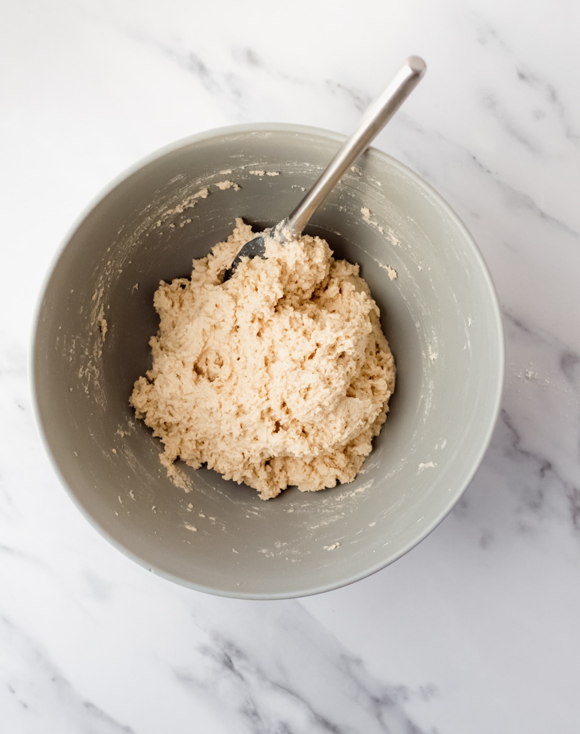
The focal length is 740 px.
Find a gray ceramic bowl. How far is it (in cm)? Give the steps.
Pixel: (216, 506)
Endpoints: (36, 381), (502, 345)
Apparent size = √((502 − 36)² + (381 − 345)²) = 467 px
True size ≈ 26.1 cm
Depth = focal length × true size / apparent size = 740 × 26.1 / 467 = 41.4 cm
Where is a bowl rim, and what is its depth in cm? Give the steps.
Pixel: (497, 349)
Endpoints: (98, 195), (450, 511)
Apparent size = √((450 − 98)² + (511 − 195)²) = 473 px
True size ≈ 24.1 cm
Depth = focal length × true size / apparent size = 740 × 24.1 / 473 = 37.7 cm
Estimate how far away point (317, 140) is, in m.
0.379
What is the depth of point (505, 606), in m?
0.485
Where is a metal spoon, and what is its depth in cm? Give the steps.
Pixel: (340, 161)
Endpoints: (223, 280), (424, 62)
Apparent size = √((424 − 223)² + (280 − 62)²) = 297 px
True size ≈ 14.5 cm
Depth = focal length × true size / apparent size = 740 × 14.5 / 297 = 36.1 cm
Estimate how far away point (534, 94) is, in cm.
46.7
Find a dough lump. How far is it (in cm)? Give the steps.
Pixel: (269, 366)
Endpoints: (263, 498), (274, 241)
Apparent size = √((274 − 263)² + (498 − 241)²) = 257 px
True size ≈ 14.9 cm
Depth = focal length × true size / apparent size = 740 × 14.9 / 257 = 42.9 cm
